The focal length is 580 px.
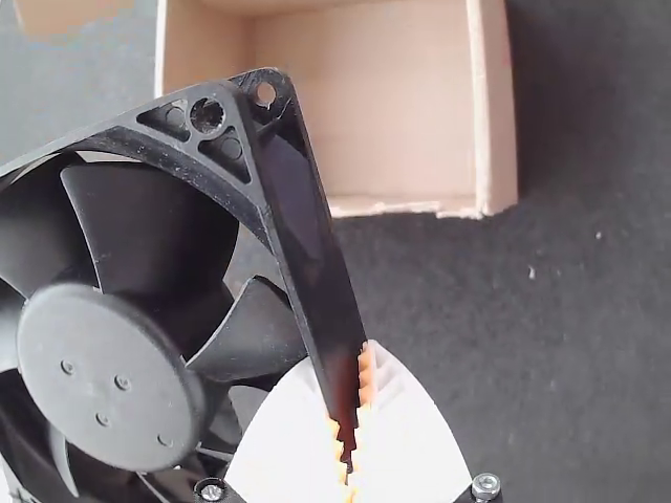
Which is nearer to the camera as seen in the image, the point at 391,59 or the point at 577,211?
the point at 577,211

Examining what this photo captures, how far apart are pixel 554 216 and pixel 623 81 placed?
8.9 centimetres

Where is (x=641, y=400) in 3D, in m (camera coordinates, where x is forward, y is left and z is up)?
(0.285, -0.173, -0.080)

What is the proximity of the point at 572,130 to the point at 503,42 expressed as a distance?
2.38 inches

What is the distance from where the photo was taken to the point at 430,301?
13.11 inches

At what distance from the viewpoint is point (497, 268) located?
31.3cm

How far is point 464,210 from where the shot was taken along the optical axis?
24.5 cm

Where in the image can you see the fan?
(135, 315)

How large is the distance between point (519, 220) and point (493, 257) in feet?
0.084

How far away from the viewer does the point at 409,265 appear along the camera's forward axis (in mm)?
335

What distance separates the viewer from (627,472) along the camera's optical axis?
29.3 centimetres

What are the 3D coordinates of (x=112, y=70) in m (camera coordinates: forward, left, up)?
(0.416, 0.190, 0.160)

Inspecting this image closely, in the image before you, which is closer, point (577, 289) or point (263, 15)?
point (577, 289)

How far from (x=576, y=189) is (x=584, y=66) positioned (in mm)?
70

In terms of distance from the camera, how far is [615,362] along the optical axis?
11.41 inches

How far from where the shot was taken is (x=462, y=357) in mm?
329

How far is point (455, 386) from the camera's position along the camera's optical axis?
1.096 feet
